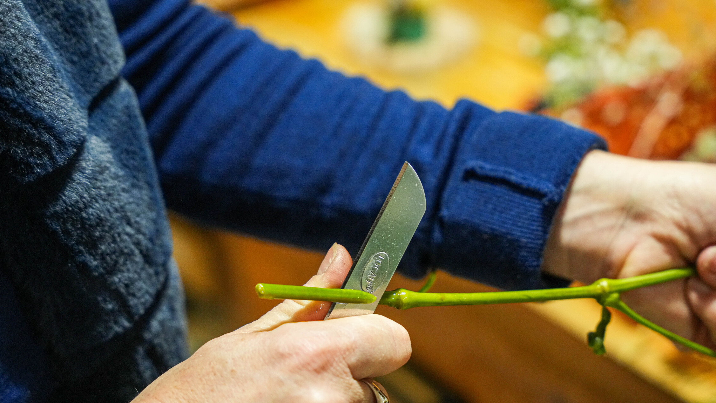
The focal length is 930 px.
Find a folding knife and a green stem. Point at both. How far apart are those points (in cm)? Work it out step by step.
Folding knife: at (384, 243), depth: about 34.6 cm
Green stem: at (529, 295), depth: about 37.8 cm
Gap across the image: about 6.3 cm
Depth gap = 37.8 - 34.6 = 3.2 cm
Distance = sqrt(gap across the image^2 + depth gap^2) = sqrt(6.3^2 + 3.2^2) = 7.1 cm
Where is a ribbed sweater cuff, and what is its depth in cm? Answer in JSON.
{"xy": [508, 198], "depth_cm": 41.5}
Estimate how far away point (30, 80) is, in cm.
32.7
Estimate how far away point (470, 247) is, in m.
0.422
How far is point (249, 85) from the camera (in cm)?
45.8
